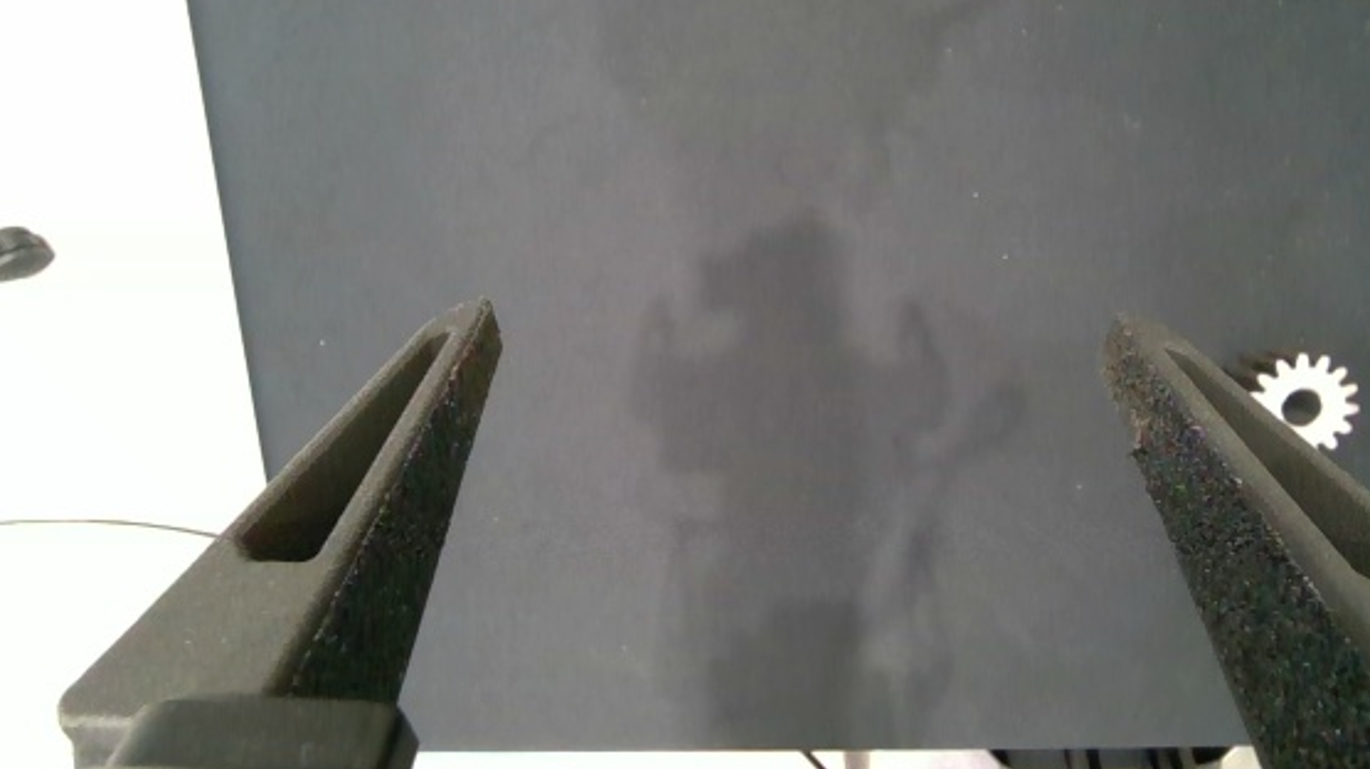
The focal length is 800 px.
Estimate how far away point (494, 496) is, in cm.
35.7
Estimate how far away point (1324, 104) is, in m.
0.31
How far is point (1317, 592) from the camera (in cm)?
7.6
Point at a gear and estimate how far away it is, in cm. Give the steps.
Pixel: (1302, 390)
Edge pixels: (1270, 358), (1351, 427)
Size in pixels = √((1351 − 1270)² + (427 − 358)²) = 106 px
Real size ≈ 4.2 cm
Distance = focal length × real size / size in pixels = 800 × 4.2 / 106 = 31.7 cm
